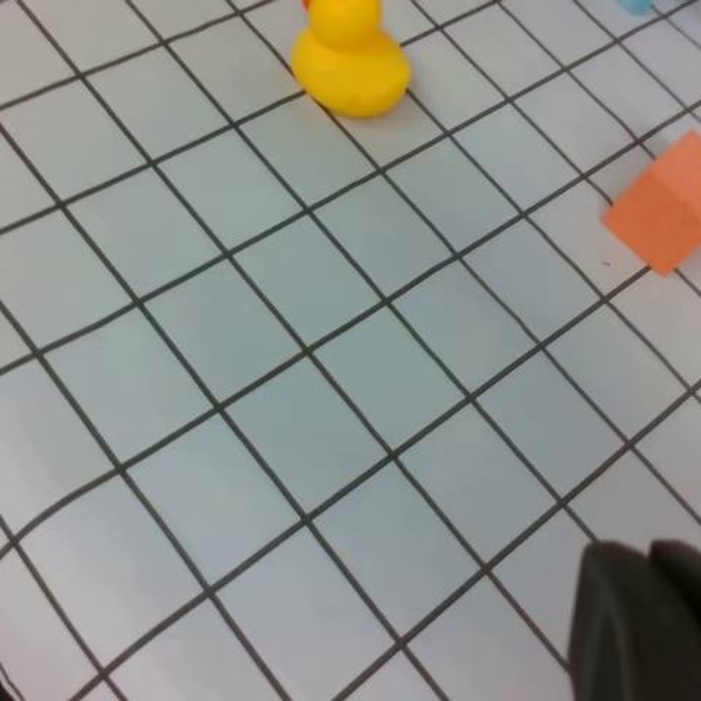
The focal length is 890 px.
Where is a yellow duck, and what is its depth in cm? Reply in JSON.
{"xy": [348, 64], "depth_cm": 35.8}
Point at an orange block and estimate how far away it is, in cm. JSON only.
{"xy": [687, 196], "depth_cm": 34.7}
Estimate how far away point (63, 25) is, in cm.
35.7
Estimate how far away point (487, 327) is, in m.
0.341
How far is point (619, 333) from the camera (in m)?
0.355
